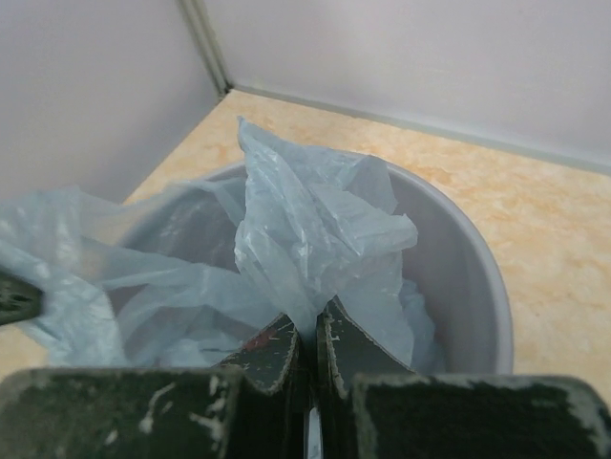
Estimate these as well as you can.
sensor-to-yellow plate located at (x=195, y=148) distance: no yellow plate visible
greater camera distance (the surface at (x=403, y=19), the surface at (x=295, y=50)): the surface at (x=295, y=50)
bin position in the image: (x=484, y=277)
